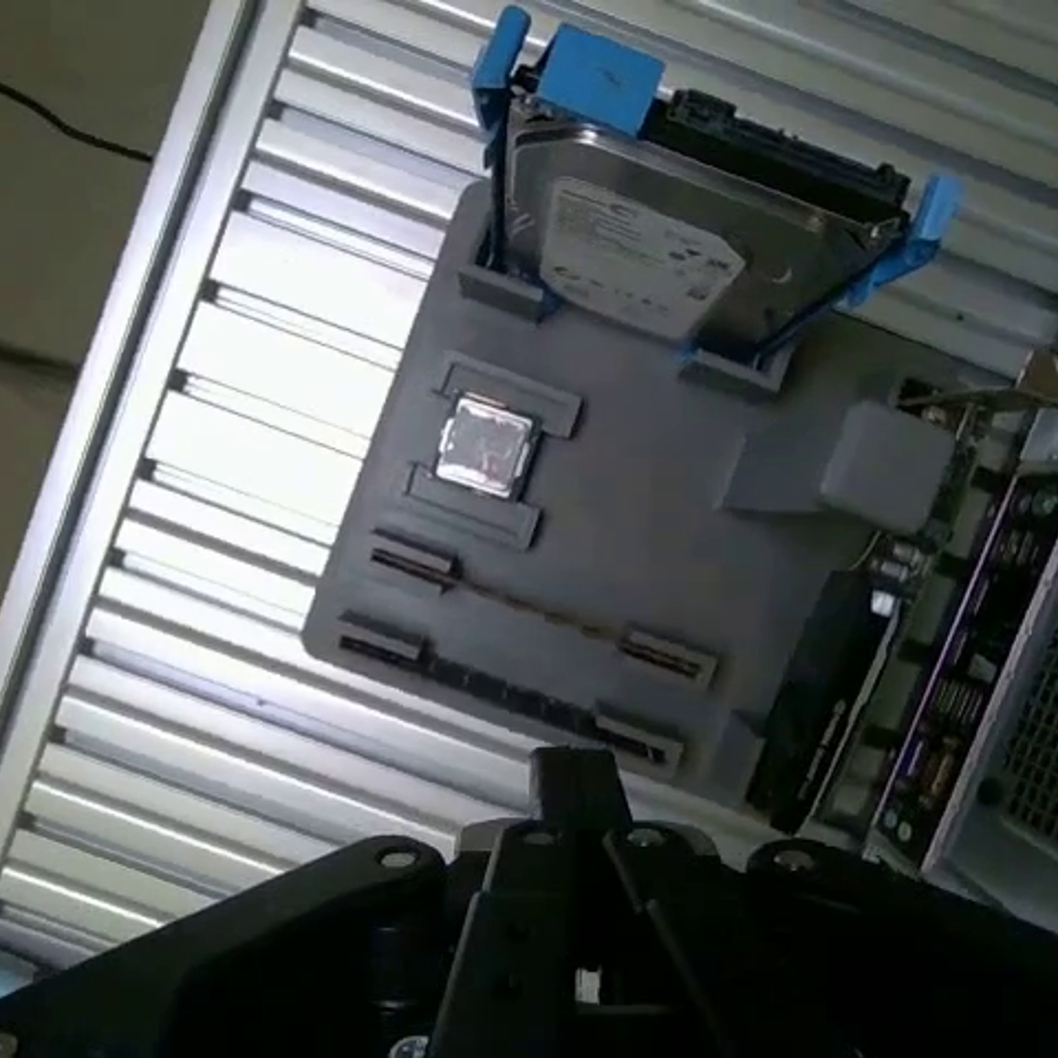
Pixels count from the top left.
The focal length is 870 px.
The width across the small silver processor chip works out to 3.6 cm.
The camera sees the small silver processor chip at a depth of 34.2 cm.
